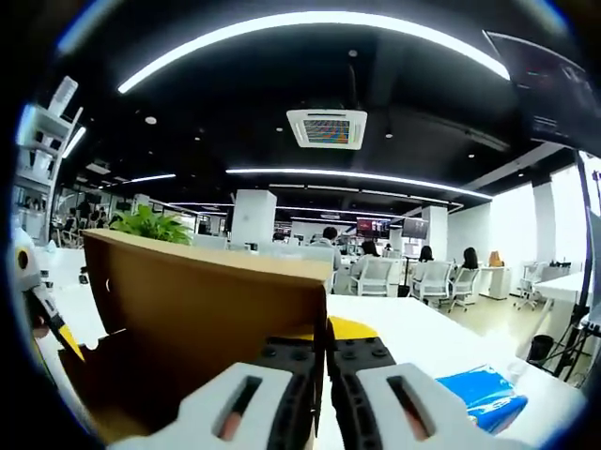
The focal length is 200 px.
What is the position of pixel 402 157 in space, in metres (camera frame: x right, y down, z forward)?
(1.608, -1.314, 3.290)

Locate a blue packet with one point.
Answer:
[481,392]

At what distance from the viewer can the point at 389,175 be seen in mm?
4040

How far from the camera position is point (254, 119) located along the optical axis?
8.015 feet

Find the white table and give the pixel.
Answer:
(423, 342)

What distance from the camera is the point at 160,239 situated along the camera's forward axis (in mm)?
541

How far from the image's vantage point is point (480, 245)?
3.73 meters

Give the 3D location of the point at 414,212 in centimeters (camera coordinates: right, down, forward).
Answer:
(266.3, -42.8, 489.4)

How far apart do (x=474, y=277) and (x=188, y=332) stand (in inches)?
149.02

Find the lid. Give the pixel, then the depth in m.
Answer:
[197, 309], 0.122 m

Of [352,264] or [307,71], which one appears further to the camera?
[352,264]

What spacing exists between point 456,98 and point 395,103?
86.1cm

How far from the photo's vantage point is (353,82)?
5.495 feet

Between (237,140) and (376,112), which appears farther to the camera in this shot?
(237,140)

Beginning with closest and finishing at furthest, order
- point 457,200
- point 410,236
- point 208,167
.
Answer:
point 410,236, point 208,167, point 457,200

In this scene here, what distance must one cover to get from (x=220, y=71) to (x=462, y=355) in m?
2.79

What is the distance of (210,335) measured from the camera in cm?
12.2

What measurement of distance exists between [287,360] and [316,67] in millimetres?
2308

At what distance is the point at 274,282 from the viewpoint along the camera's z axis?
11.0cm

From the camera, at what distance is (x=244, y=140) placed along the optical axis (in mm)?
2949
